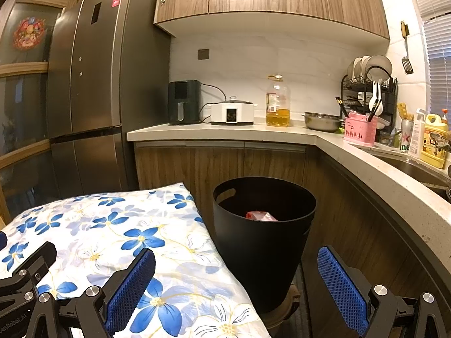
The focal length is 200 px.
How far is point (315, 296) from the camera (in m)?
0.734
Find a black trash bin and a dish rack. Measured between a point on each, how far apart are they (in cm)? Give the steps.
Black trash bin: pixel (260, 252), depth ≈ 35.1 cm
Dish rack: pixel (350, 89), depth ≈ 112.6 cm
Difference in the image plane ≈ 115.2 cm
Depth difference = 112.6 - 35.1 = 77.5 cm
Distance = √(difference in the image plane² + depth difference²) = √(115.2² + 77.5²) = 138.8 cm
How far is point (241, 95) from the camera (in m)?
1.321
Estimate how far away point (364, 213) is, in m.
0.436
